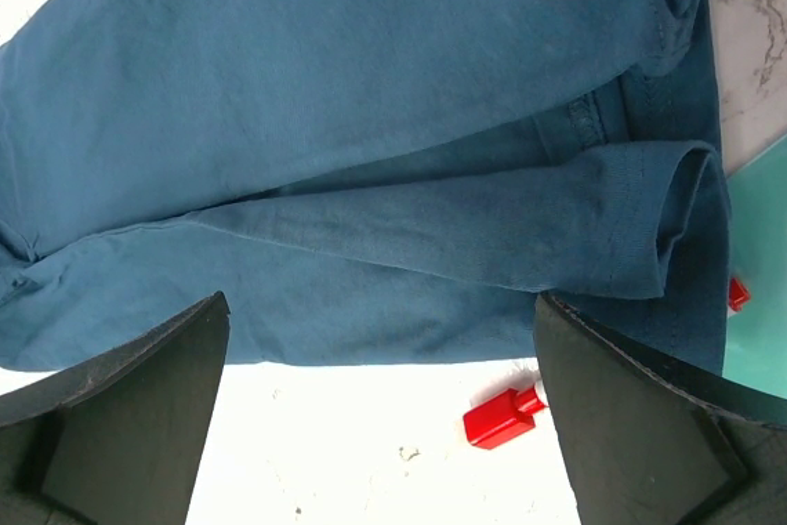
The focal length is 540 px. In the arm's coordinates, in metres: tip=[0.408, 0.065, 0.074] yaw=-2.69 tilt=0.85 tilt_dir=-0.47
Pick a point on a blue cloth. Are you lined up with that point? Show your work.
Blue cloth: at (376, 122)
Spot straight below the gripper: (441, 277)
Gap right in the image: about -0.040 m
Gap up in the image: about 0.050 m
Image right, in the arm's axes = (cos(yaw), sin(yaw)) = (cos(-2.69), sin(-2.69)) = (-0.900, -0.436)
Image up, in the arm's axes = (-sin(yaw), cos(yaw)) = (0.436, -0.900)
Move = gap right * image right + gap up * image up = -0.040 * (-0.900, -0.436) + 0.050 * (0.436, -0.900) = (0.058, -0.028) m
New position = tip + move = (0.408, 0.065) + (0.058, -0.028) = (0.466, 0.037) m
Distance to move = sqrt(0.058^2 + (-0.028)^2) = 0.064 m
Lined up (within 0.02 m)? 0.064 >= 0.02, so no
